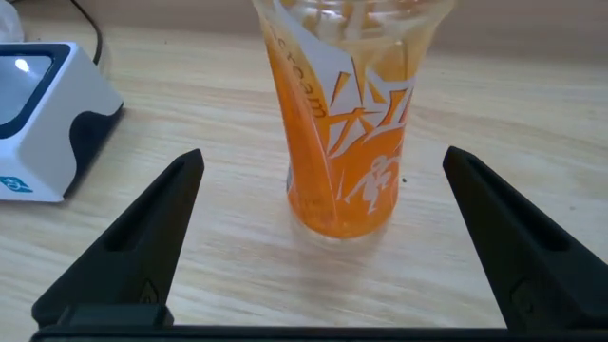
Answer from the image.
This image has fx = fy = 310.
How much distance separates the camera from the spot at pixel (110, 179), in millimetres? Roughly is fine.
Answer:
252 mm.
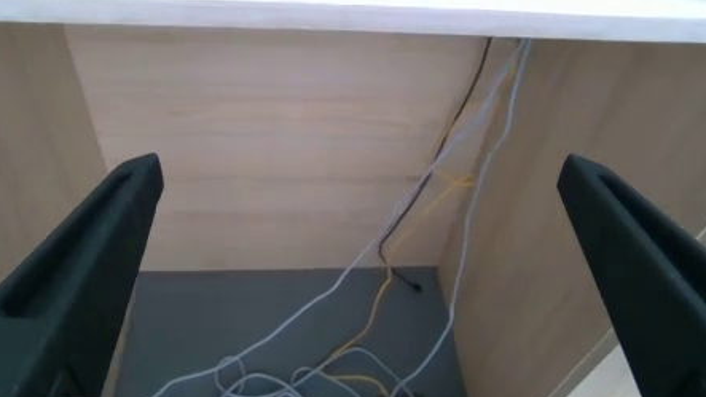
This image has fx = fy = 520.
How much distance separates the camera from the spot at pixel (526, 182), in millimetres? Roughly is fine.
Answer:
892 mm.
